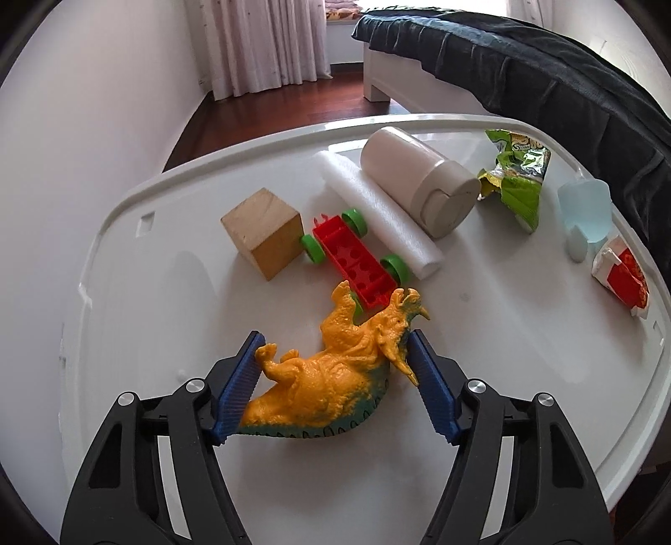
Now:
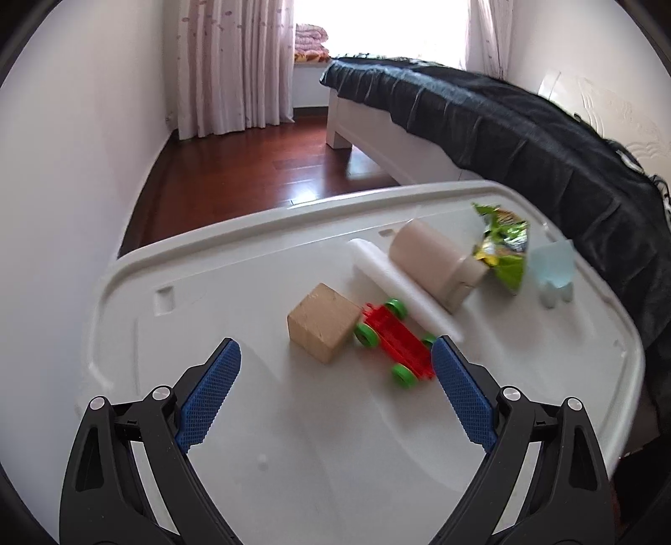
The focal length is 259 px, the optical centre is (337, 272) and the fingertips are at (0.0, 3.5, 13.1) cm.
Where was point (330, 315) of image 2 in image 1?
[261, 218]
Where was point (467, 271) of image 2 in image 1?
[444, 176]
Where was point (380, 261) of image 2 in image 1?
[347, 172]
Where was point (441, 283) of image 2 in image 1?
[413, 193]
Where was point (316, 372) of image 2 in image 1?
[255, 287]
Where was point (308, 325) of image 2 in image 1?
[235, 227]
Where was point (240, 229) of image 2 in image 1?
[223, 157]
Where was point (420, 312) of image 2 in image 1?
[382, 227]
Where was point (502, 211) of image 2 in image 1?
[517, 135]
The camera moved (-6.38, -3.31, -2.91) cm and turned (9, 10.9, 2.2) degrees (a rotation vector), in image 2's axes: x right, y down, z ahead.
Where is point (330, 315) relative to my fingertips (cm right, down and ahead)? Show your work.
Match in image 1: (261, 218)
Lens distortion: small
With the camera's turn undone = (261, 218) rotated by (-9, -10.9, -2.2) degrees = (204, 261)
Disparity in x = 204 - 330 = -126 px
Pixels from centre = 204 - 337 = -133 px
Depth = (focal length · move right - pixels from centre · move ahead) / disparity = (259 · (-6.38) - (-133) · (-2.91)) / (-126) = (-1652.42 - 387.03) / (-126) = -2039.45 / (-126) = 16.2 cm
Right of the camera = (x - centre x) · depth / focal length = (330 - 337) · 16.2 / 259 = -0.4 cm
Down from the camera = (y - centre y) · depth / focal length = (315 - 272) · 16.2 / 259 = 2.7 cm
Offset = (right, down, depth) - fingertips = (-0.4, 2.7, 16.2) - (0.0, 3.5, 13.1) = (-0.4, -0.8, 3.1) cm
If I closed now, would that point be between the fingertips? no
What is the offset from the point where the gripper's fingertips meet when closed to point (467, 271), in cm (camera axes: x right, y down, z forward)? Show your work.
Match in image 1: (444, 176)
Lens distortion: significant, but it mostly cancels in the depth
With the camera's turn undone = (444, 176) rotated by (-9, -10.9, -2.2) degrees = (384, 221)
Disparity in x = 384 - 467 = -83 px
Pixels from centre = 384 - 337 = 47 px
Depth = (focal length · move right - pixels from centre · move ahead) / disparity = (259 · (-6.38) - 47 · (-2.91)) / (-83) = (-1652.42 - (-136.77)) / (-83) = -1515.65 / (-83) = 18.3 cm
Right of the camera ≈ 10.1 cm
Down from the camera ≈ -0.1 cm
Offset = (right, down, depth) - fingertips = (10.1, -0.1, 18.3) - (0.0, 3.5, 13.1) = (10.1, -3.6, 5.2) cm
If I closed now, would that point be between the fingertips? no
